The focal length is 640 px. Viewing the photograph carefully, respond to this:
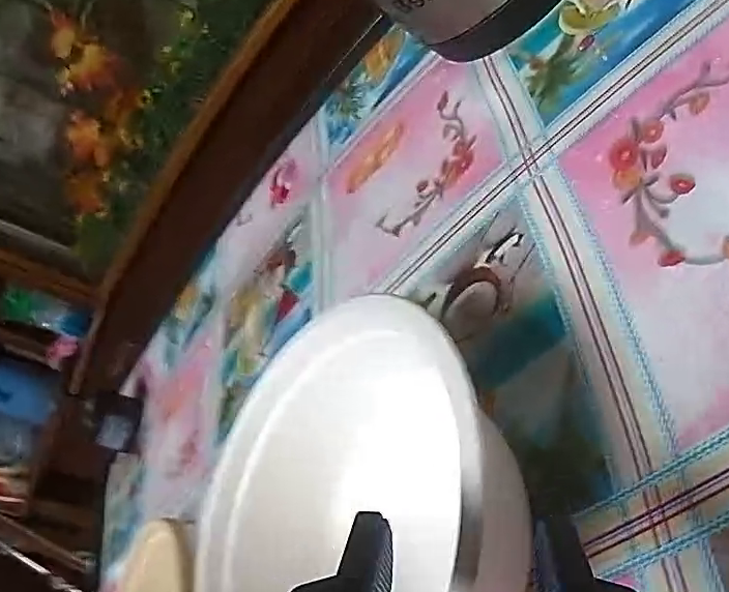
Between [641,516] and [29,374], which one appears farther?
[29,374]

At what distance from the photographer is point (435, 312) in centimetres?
25.3

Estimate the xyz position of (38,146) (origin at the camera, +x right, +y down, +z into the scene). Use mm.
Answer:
(-712, -340, 1237)

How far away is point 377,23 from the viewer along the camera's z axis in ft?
1.51

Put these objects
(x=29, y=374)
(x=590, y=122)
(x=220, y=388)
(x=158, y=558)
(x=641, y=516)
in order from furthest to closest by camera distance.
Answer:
(x=29, y=374) → (x=220, y=388) → (x=158, y=558) → (x=590, y=122) → (x=641, y=516)

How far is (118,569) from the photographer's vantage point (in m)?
0.52

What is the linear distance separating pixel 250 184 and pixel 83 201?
98.9 centimetres

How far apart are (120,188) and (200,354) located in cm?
95.3

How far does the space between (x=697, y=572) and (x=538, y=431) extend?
0.07m

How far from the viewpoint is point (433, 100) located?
1.090 ft

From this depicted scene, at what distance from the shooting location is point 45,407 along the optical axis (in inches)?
64.44

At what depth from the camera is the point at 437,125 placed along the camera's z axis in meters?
0.32

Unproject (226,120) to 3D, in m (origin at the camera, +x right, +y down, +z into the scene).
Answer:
(-0.271, -0.340, 1.183)

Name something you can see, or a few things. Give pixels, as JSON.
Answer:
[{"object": "beige bowl", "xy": [156, 586]}]

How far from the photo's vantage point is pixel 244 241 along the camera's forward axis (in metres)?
0.50

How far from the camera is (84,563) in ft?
6.98

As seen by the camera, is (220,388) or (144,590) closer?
(144,590)

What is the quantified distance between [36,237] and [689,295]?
155.4 centimetres
